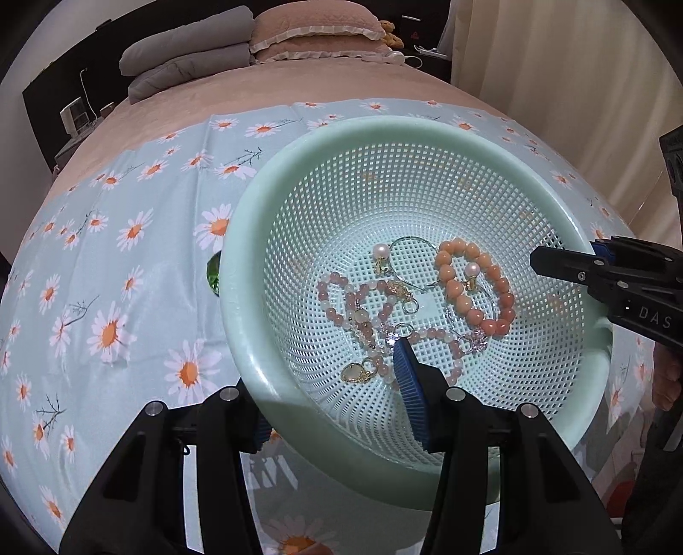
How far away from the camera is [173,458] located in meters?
0.053

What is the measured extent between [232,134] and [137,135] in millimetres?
355

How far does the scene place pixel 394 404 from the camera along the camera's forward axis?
0.133m

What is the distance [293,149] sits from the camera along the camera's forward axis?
123mm

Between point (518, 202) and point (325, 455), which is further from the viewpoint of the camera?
point (518, 202)

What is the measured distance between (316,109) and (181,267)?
1.309ft

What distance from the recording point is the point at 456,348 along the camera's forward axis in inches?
6.03

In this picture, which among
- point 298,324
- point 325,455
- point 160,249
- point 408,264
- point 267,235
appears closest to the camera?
point 325,455

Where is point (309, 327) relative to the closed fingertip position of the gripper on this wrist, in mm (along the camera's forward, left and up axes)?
(22, 18, 6)

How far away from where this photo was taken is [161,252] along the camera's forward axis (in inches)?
8.72

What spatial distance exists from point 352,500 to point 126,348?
0.213 meters

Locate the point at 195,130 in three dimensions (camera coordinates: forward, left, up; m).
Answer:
(0.385, 0.275, 0.279)

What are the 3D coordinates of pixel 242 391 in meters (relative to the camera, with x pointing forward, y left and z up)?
(0.079, 0.033, -0.038)

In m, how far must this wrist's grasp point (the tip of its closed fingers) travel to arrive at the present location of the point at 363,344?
0.025

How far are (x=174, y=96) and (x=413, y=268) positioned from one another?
1002 millimetres

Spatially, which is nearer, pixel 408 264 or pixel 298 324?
pixel 298 324

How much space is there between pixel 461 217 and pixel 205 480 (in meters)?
0.219

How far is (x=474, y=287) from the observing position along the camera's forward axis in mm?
175

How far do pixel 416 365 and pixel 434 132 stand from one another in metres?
0.150

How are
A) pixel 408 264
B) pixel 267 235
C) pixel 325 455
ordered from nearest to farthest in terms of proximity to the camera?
pixel 325 455 < pixel 267 235 < pixel 408 264

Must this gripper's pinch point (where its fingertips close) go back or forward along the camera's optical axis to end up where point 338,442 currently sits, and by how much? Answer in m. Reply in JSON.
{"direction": "back", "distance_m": 0.063}

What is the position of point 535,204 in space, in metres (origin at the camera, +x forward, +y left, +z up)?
(0.144, -0.138, 0.052)

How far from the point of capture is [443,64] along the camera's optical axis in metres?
1.160

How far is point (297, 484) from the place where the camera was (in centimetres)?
12.8

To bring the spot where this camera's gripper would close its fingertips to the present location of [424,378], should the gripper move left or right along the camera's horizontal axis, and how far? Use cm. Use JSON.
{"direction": "right", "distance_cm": 3.1}

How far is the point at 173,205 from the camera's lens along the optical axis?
0.846 ft

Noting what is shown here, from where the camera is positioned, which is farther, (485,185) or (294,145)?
(485,185)
